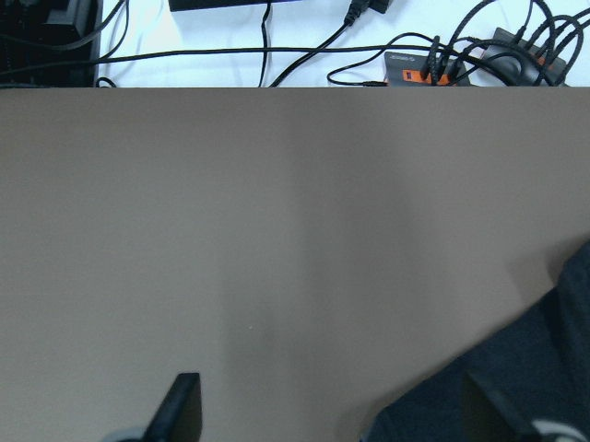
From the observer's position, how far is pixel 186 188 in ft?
1.137

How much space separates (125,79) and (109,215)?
0.637 feet

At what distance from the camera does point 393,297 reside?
311 millimetres

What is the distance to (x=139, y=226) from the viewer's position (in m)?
0.332

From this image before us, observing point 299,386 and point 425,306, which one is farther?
point 425,306

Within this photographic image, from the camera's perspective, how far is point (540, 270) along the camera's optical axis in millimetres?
322

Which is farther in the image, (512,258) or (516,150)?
(516,150)

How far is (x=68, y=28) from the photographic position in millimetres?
445

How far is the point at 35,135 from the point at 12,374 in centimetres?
19.6

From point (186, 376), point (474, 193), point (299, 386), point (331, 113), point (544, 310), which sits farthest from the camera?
point (331, 113)

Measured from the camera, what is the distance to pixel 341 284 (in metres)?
0.315

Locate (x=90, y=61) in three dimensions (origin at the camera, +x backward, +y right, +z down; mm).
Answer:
(-453, -217, -172)

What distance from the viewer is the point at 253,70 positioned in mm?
468

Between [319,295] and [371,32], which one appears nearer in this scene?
[319,295]

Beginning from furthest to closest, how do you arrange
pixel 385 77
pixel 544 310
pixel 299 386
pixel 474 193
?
pixel 385 77
pixel 474 193
pixel 544 310
pixel 299 386

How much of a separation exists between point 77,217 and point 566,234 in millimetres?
382

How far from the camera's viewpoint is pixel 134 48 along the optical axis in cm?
47.2

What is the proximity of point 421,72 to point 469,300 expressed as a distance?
0.263 m

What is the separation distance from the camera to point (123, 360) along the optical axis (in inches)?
11.35

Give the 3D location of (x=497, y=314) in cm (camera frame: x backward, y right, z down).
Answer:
(-30.6, 14.4, 6.5)

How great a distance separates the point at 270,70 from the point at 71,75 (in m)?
0.210

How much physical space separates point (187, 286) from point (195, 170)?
0.099 m

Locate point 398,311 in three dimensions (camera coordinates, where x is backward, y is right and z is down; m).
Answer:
(-0.306, 0.074, 0.063)
